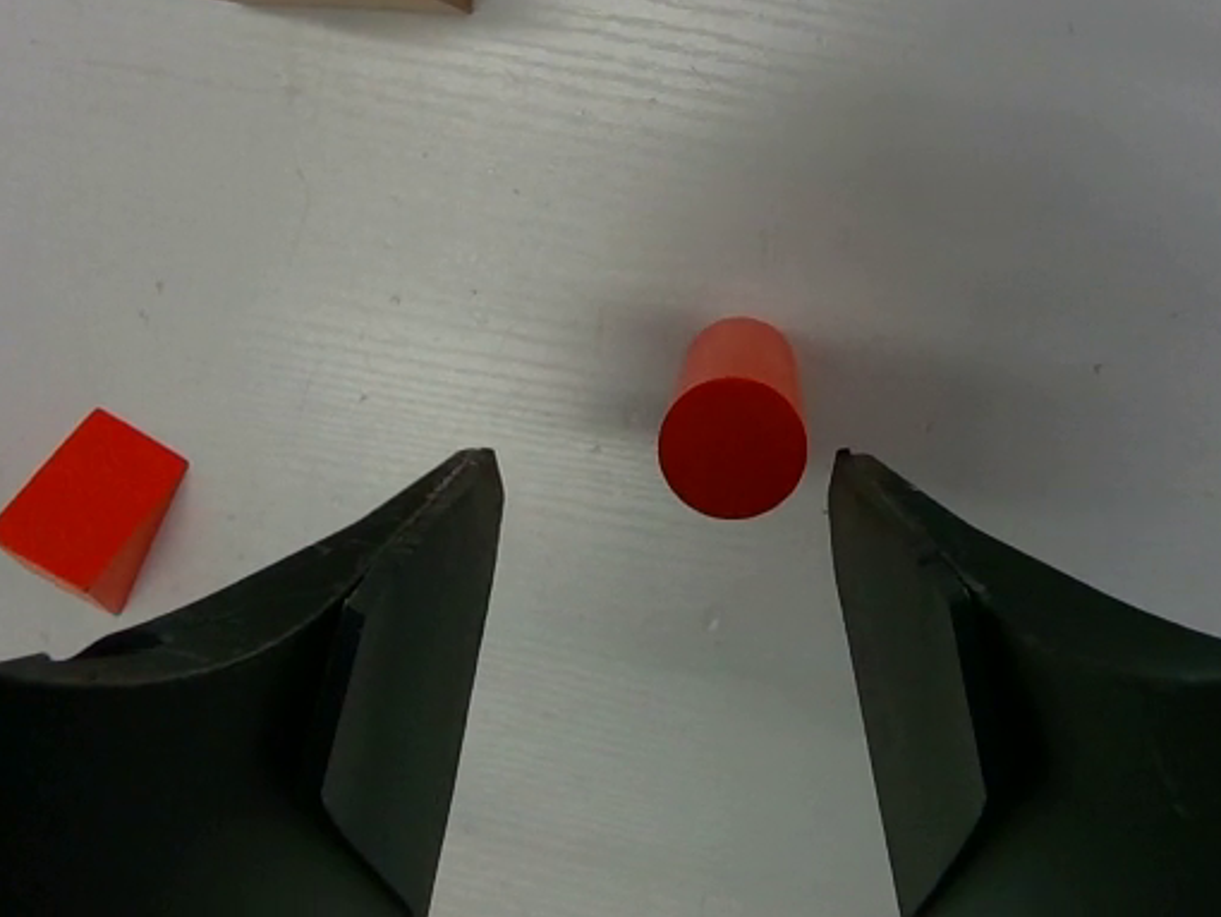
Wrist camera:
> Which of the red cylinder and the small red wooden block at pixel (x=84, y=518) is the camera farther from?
the small red wooden block
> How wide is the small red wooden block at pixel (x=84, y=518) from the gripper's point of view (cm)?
2.8 cm
